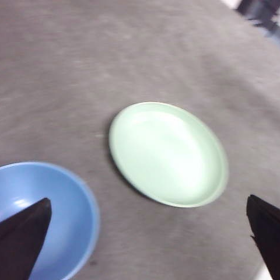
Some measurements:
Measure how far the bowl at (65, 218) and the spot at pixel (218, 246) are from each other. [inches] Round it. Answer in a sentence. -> The real-world distance between the bowl at (65, 218) and the spot at pixel (218, 246) is approximately 9 in.
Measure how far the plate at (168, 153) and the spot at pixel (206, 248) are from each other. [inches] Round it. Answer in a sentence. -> The real-world distance between the plate at (168, 153) and the spot at pixel (206, 248) is approximately 6 in.
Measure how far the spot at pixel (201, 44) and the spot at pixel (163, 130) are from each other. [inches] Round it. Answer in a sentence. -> The real-world distance between the spot at pixel (201, 44) and the spot at pixel (163, 130) is approximately 15 in.
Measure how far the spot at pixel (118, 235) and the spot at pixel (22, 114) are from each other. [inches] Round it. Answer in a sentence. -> The real-world distance between the spot at pixel (118, 235) and the spot at pixel (22, 114) is approximately 9 in.
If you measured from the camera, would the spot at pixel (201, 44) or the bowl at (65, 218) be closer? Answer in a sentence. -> The spot at pixel (201, 44) and the bowl at (65, 218) differ in depth, and the closer of them is the bowl at (65, 218).
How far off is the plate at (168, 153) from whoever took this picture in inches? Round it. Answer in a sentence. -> Looking through the camera, the plate at (168, 153) is about 18 in away.
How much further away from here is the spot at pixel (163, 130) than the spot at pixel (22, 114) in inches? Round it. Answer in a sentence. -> Depth-wise, the spot at pixel (163, 130) exceeds the spot at pixel (22, 114) by 3 in.
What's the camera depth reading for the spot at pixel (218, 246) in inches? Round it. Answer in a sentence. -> The depth at the spot at pixel (218, 246) is 15 in.
